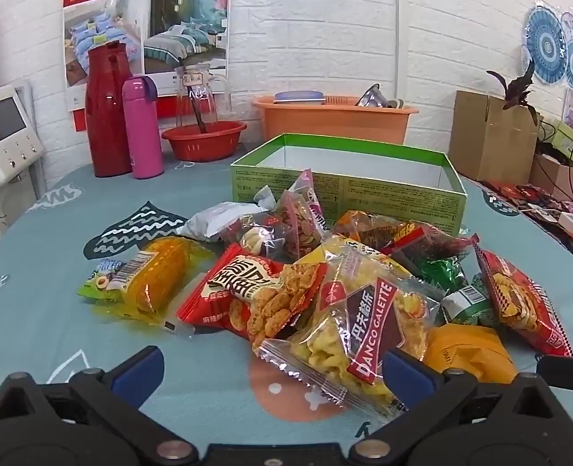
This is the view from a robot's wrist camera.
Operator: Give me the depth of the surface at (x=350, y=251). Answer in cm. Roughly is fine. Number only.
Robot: 23
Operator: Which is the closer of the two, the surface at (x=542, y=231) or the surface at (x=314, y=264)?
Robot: surface at (x=314, y=264)
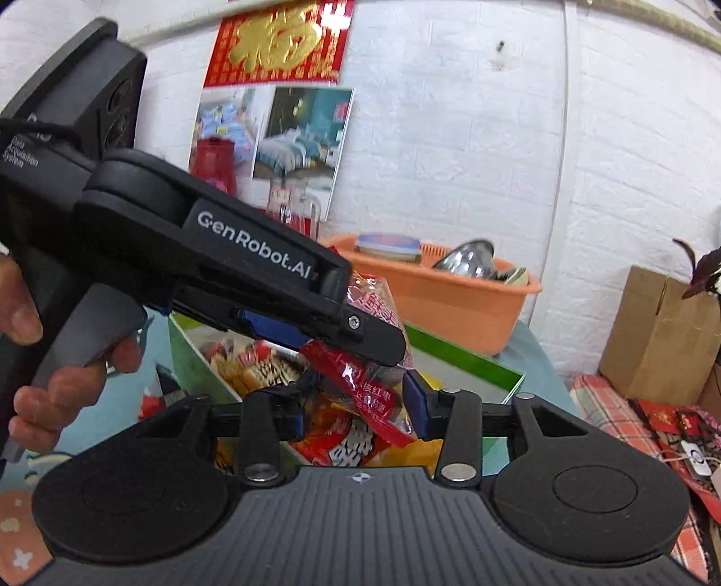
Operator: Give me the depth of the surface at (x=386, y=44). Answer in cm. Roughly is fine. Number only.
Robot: 55
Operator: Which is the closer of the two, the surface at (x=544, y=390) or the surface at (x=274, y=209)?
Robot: surface at (x=544, y=390)
